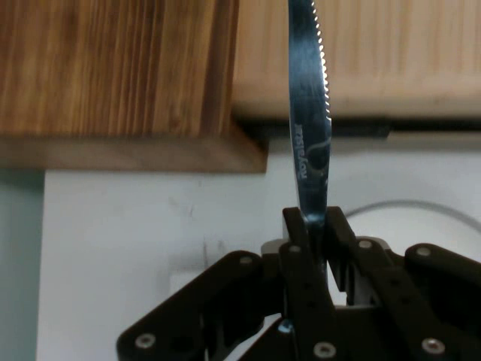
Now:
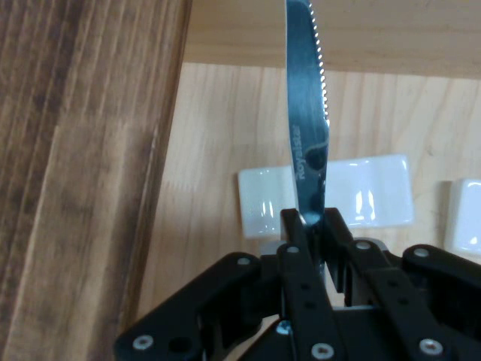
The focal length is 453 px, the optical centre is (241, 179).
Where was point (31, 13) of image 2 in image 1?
out of view
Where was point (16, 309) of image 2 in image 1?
out of view
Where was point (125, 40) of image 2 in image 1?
out of view
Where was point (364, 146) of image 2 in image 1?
out of view
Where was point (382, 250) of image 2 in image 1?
on the gripper
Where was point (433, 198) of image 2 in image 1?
out of view
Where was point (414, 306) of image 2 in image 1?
on the gripper
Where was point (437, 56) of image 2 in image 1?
out of view
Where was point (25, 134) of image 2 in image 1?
out of view
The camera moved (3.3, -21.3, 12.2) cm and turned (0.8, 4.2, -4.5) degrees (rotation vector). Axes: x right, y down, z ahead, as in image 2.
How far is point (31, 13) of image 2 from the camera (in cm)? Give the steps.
In image 1: out of view, so can't triangulate
Depth ≈ 22.0 cm
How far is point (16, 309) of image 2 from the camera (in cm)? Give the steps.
In image 1: out of view, so can't triangulate
Depth ≈ 18.9 cm
